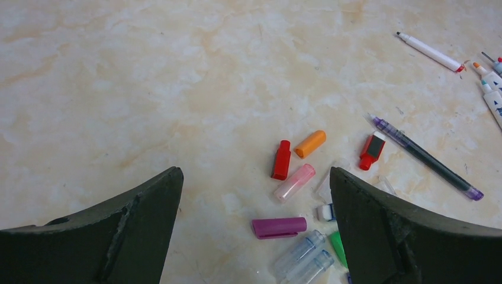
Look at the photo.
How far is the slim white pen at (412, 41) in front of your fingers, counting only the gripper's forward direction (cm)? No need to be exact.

Approx. 21 centimeters.

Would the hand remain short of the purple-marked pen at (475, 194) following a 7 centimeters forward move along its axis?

Nope

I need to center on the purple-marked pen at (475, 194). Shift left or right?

right

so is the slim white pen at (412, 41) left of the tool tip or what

Nope

